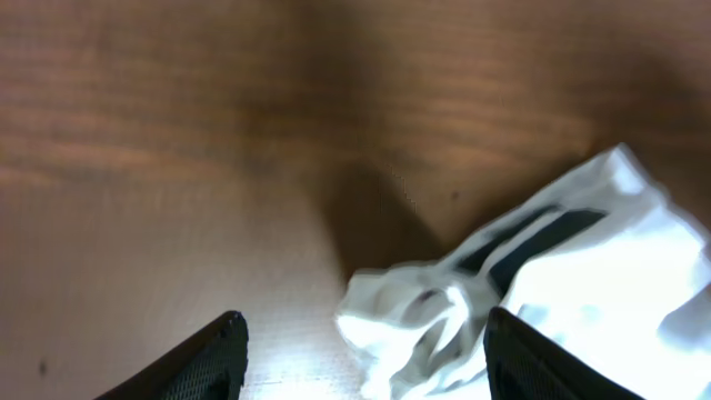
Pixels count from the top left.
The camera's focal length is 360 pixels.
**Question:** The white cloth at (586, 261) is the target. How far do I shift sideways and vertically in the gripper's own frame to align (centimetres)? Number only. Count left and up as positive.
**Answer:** [-10.6, -2.6]

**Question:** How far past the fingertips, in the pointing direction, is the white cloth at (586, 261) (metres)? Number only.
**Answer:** 0.065

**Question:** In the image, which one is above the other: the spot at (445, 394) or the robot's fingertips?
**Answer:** the robot's fingertips

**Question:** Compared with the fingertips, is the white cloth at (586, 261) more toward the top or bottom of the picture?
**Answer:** top

